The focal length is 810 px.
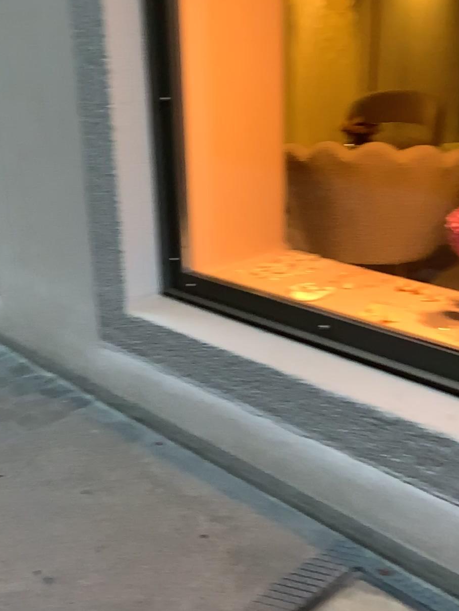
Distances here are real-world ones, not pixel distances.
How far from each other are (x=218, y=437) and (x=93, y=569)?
518mm

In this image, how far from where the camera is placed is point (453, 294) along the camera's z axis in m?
2.29

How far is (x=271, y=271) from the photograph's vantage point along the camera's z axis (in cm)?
248

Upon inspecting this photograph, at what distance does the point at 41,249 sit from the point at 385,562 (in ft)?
5.02

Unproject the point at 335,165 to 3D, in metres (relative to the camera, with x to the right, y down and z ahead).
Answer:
(0.43, -0.56, 3.25)

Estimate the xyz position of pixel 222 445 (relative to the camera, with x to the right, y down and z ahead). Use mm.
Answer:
(-19, 382, 2202)

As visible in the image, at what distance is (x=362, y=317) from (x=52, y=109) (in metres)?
1.16

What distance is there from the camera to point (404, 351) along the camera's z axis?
1892 mm

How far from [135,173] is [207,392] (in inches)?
26.4

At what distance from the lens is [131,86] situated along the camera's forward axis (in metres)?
2.26

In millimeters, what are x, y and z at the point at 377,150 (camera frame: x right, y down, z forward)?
(588, -615, 3200)

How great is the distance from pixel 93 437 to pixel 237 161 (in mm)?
967

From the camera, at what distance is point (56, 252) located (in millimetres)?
2639

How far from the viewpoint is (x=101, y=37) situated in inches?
87.4

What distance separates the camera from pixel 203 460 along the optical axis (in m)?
2.27

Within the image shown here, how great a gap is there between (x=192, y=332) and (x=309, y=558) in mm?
699

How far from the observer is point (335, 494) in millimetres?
1923

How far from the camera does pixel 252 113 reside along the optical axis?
253 centimetres
